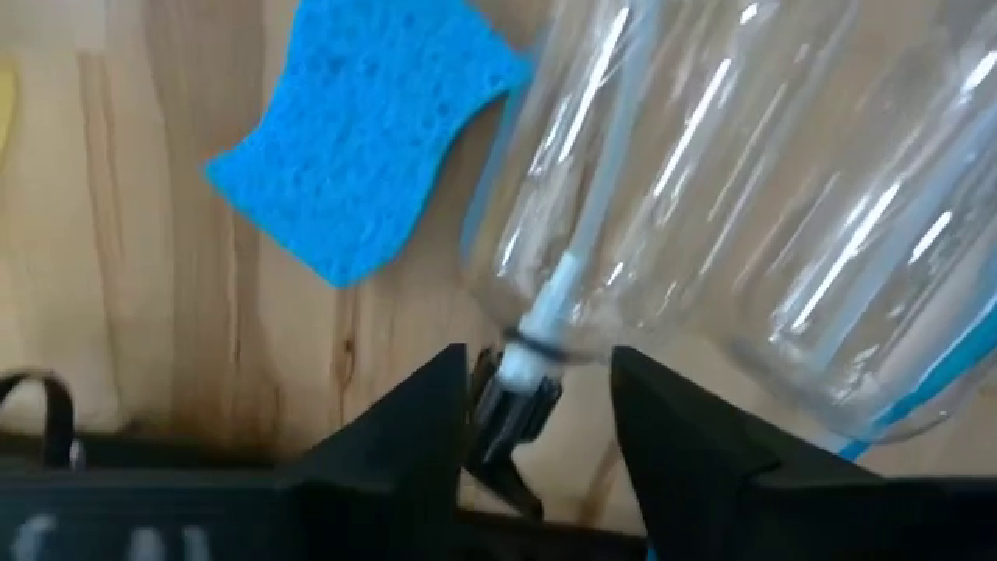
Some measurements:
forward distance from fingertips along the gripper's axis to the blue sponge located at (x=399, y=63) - 7.6 centimeters
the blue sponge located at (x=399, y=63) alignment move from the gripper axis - left 4.3 centimeters and up 6.7 centimeters
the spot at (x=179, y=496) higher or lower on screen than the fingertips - lower
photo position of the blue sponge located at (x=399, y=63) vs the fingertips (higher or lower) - higher
